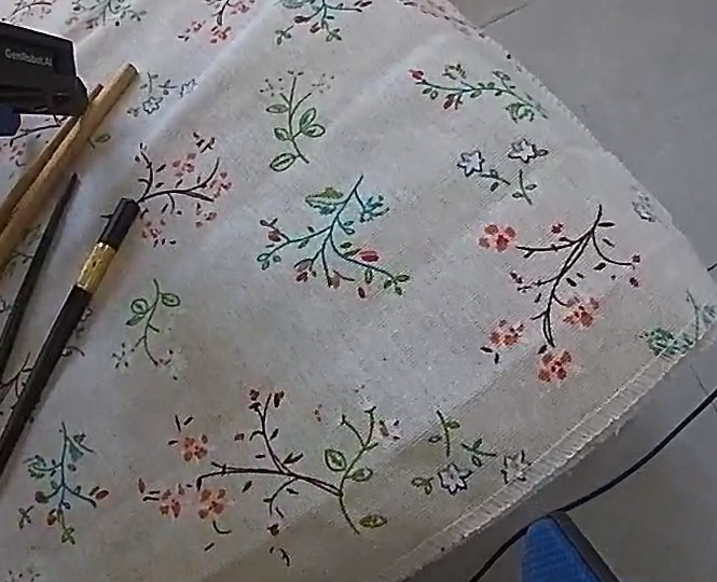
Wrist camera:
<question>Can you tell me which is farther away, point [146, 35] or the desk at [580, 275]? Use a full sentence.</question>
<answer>In this photo, of point [146, 35] and the desk at [580, 275], the more distant one is point [146, 35].</answer>
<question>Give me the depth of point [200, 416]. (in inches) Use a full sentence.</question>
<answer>Along the camera's viewing axis, point [200, 416] is 8.5 in out.</answer>
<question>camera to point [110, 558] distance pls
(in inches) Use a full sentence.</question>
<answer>The camera sees point [110, 558] at a depth of 7.9 in.</answer>
